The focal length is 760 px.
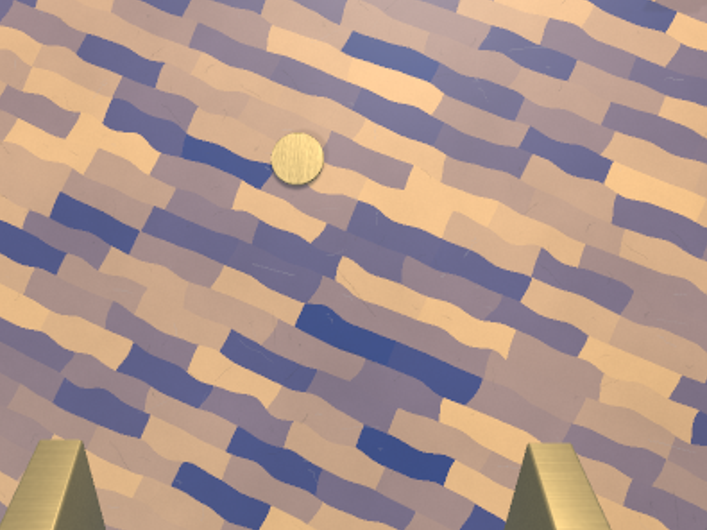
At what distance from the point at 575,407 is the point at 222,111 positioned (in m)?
0.17

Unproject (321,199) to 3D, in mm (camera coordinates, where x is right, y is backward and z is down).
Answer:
(-13, -289, -25)

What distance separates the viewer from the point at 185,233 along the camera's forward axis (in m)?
0.29

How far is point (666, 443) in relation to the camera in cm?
27.7

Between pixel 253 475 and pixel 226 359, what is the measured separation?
0.04 meters

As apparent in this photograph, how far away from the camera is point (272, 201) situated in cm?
28.9

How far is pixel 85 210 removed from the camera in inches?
11.35

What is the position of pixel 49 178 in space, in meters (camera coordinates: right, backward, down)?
(-0.119, -0.290, -0.034)

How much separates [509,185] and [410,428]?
0.10 m

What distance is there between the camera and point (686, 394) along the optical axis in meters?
0.28

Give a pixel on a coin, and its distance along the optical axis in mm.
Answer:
[298, 158], 290 mm

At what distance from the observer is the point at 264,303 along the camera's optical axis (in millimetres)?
283

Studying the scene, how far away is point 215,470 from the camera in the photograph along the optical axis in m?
0.27

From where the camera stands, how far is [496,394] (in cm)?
27.9
